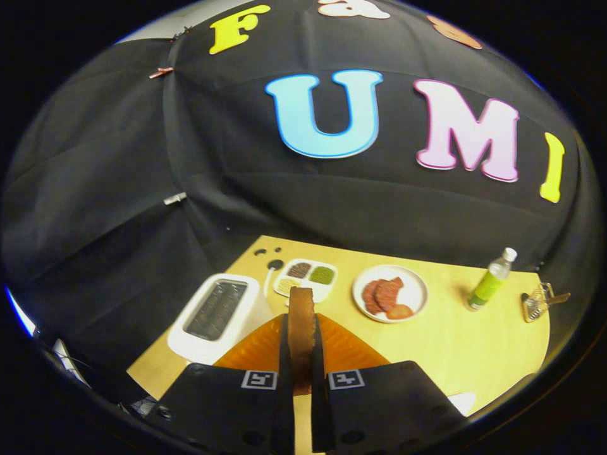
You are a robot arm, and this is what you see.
Prompt: Estimate the camera's range to the orange mat seen at column 257, row 347. Measure in centimetres. Just the number.
Response: 9

Prompt: Depth estimate for the white toaster seen at column 215, row 315, please. Measure in centimetres. Just the number.
Response: 30

Prompt: Distance from camera: which is greater, the point at column 349, row 340 or the white plate seen at column 391, row 293?
Response: white plate seen at column 391, row 293

Prompt: Could you check which is nearer to the camera, the white divided tray seen at column 306, row 279 or the point at column 278, row 332?
Response: point at column 278, row 332

Prompt: Could you work out the distance between the orange mat seen at column 257, row 347 and the white plate seen at column 391, row 293 (centimetres)? Just the number.
Response: 46

Prompt: How much distance separates the camera from the point at column 367, row 258 (centimetres)? Just the number.
Response: 63

Prompt: Which one is closer to the lens, the point at column 468, row 318 or the point at column 445, row 220, in this image?
Response: point at column 468, row 318

Prompt: Can you see whether the point at column 371, row 321 or the point at column 306, row 200 is farther from the camera?
Response: point at column 306, row 200

